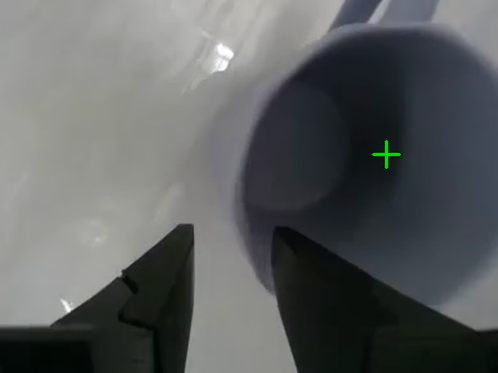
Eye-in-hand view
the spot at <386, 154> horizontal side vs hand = right
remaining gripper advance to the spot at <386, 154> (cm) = 8.9
